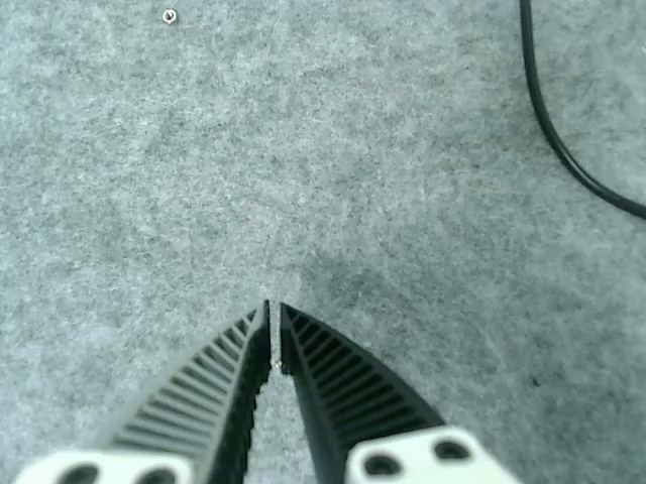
The z-distance from the camera to the grey felt-like covering near (304, 151) is 167 millimeters.
By my estimate, pixel (445, 396) is 165 millimeters from the camera.
Pixel (493, 391) is at a depth of 165 millimeters.
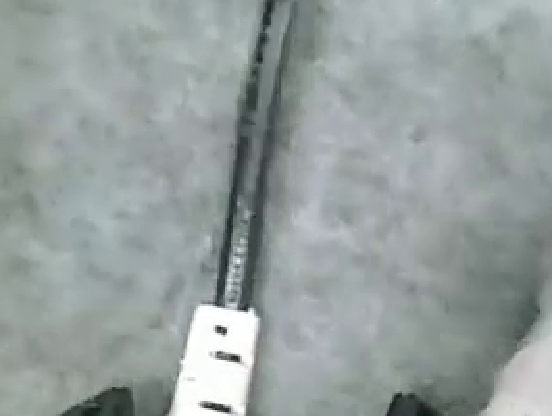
The z-distance from the camera to pixel (191, 168) is 138 millimeters.
By my estimate, pixel (150, 366) is 136 millimeters from the camera.
Pixel (387, 359) is at a depth of 146 millimeters.
